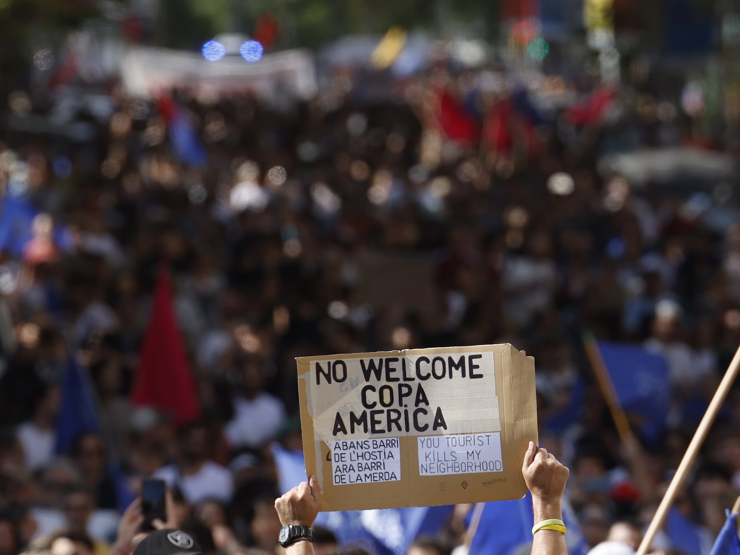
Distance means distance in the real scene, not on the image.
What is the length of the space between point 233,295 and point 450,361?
34447mm

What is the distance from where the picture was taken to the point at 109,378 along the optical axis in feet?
115

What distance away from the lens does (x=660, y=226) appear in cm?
6060

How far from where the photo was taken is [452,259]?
4850 centimetres

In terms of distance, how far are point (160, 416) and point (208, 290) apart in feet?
53.3

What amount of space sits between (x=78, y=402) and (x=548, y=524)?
1991cm

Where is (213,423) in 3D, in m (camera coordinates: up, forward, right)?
(-0.86, 30.14, -0.92)

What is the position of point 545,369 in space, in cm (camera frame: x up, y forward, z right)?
(-62, 3478, 120)

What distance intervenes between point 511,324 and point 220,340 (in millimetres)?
5640

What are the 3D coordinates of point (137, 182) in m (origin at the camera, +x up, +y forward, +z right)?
(1.30, 69.89, -3.19)

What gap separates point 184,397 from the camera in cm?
3350

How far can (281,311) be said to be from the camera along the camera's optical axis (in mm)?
41656

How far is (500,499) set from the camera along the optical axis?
1173 centimetres

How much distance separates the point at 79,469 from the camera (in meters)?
29.0

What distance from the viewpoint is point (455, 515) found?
2315 cm

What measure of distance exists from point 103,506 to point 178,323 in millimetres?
9210

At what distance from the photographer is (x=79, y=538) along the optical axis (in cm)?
1965
